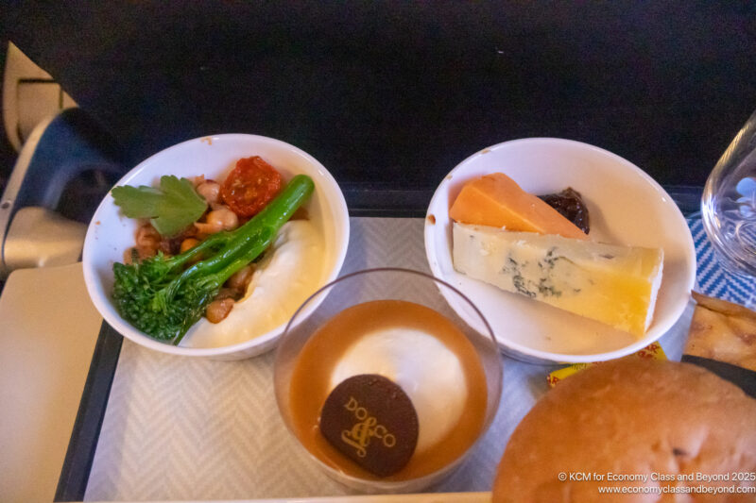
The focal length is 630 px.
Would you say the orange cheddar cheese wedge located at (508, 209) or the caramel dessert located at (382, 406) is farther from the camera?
The orange cheddar cheese wedge is deeper.
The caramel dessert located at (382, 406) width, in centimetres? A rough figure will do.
Looks like 7 centimetres.
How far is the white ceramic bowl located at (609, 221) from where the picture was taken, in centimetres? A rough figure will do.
About 28 centimetres.
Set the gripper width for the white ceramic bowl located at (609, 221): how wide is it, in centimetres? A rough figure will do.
Looks like 12 centimetres.
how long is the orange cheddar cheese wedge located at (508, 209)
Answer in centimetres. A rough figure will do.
I'd put the orange cheddar cheese wedge located at (508, 209) at 6 centimetres.
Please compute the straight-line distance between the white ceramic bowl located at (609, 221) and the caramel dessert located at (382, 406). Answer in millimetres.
The distance is about 138 millimetres.
